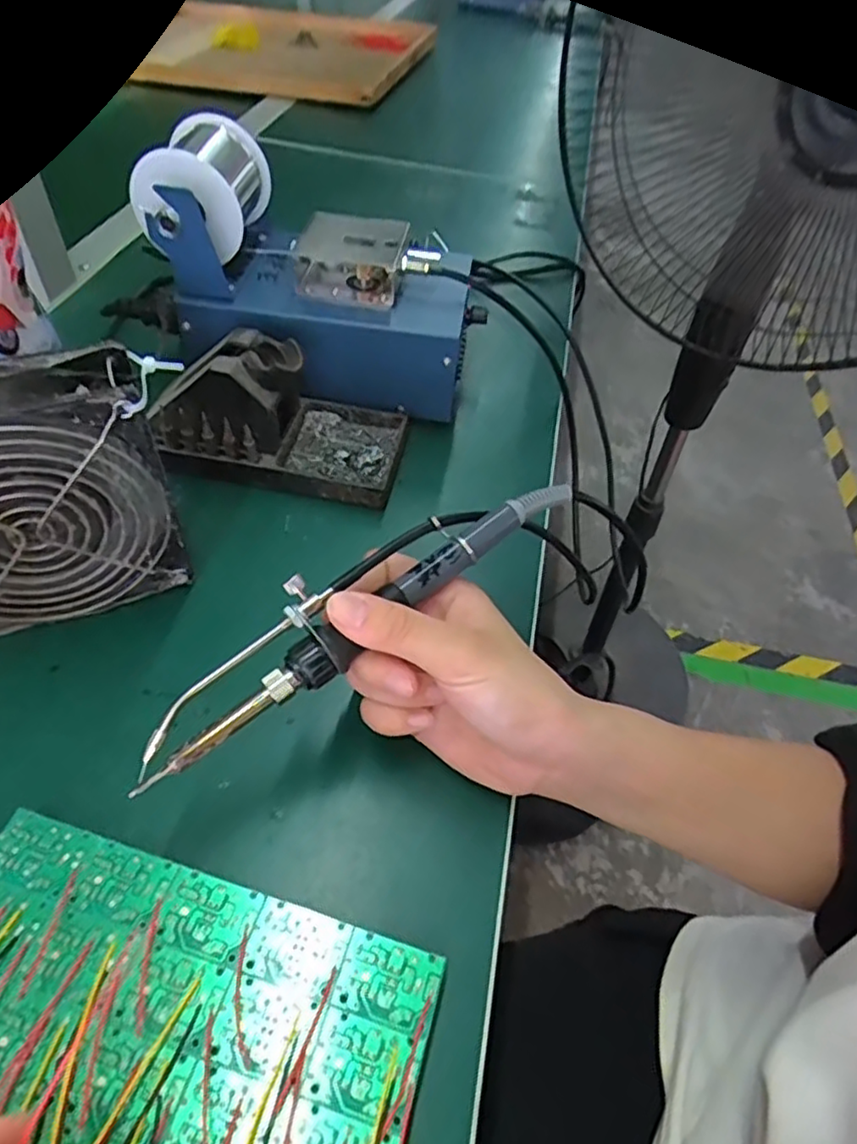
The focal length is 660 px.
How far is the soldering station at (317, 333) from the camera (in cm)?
41.7
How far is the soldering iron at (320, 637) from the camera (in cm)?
26.7
